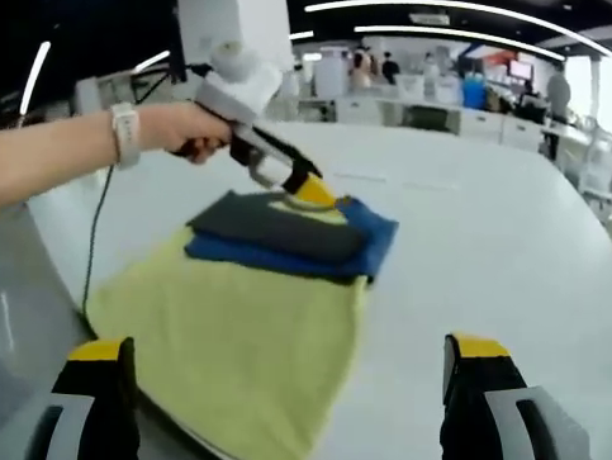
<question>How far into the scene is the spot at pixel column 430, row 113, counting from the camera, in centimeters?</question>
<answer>299.8 cm</answer>
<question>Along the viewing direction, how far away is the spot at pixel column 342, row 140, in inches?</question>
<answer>36.0 in</answer>
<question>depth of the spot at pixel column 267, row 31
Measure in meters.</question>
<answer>2.631 m</answer>
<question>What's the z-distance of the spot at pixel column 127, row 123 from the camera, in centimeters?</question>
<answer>18.3 cm</answer>
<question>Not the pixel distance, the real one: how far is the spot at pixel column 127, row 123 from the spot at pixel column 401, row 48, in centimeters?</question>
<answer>889.8 cm</answer>
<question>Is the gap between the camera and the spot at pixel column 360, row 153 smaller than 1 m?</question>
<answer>yes</answer>
